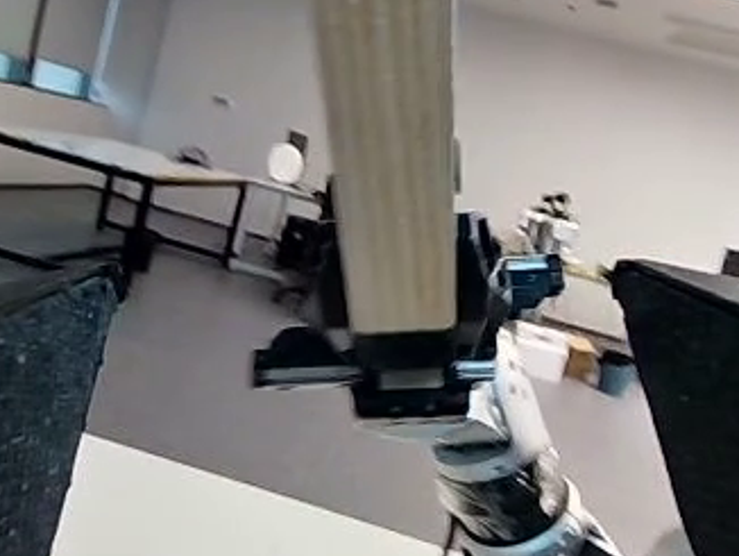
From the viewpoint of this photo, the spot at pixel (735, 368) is 7.2 cm away.
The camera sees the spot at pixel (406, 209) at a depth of 19.3 cm.
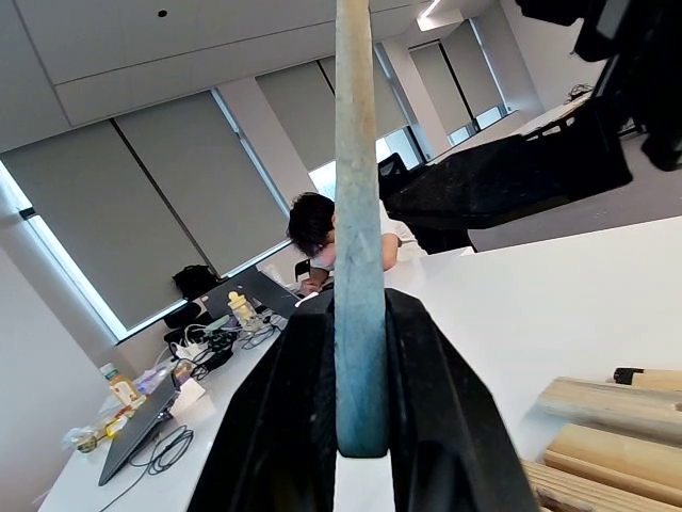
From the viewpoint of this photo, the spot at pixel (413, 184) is 14.3 cm away.
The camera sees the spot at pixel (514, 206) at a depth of 11.2 cm.
